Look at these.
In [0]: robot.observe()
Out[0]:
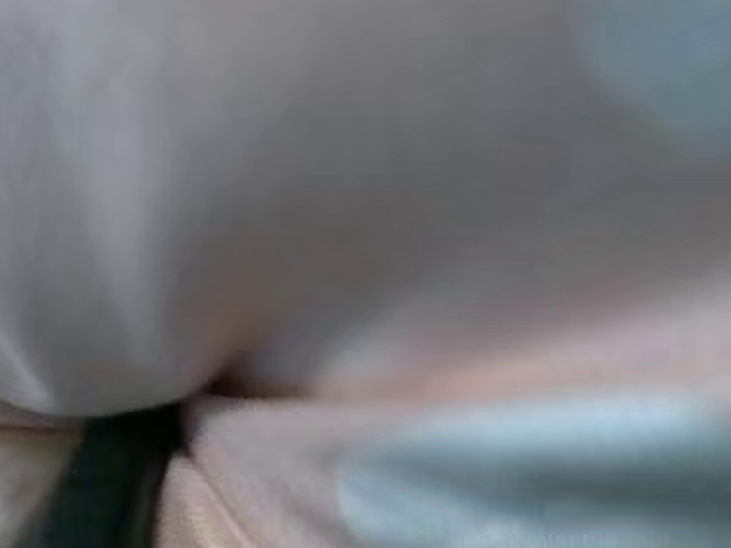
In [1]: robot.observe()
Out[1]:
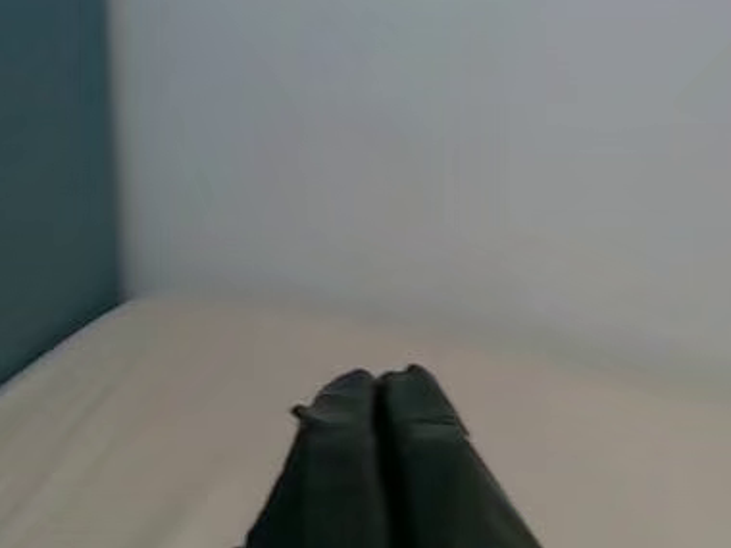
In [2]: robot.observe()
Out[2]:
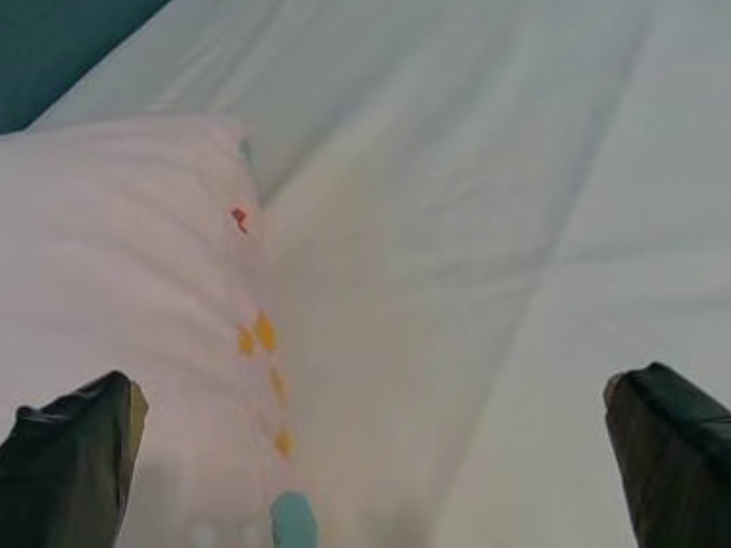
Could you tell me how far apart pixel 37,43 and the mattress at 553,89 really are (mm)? 328
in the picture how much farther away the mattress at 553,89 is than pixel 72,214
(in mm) 237
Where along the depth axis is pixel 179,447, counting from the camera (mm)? 206
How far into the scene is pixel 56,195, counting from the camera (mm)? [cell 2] 268
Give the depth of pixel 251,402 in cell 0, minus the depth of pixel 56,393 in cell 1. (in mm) -635
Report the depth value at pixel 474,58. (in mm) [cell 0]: 76
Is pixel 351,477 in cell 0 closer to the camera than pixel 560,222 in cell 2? Yes.
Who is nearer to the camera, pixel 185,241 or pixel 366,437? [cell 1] pixel 366,437
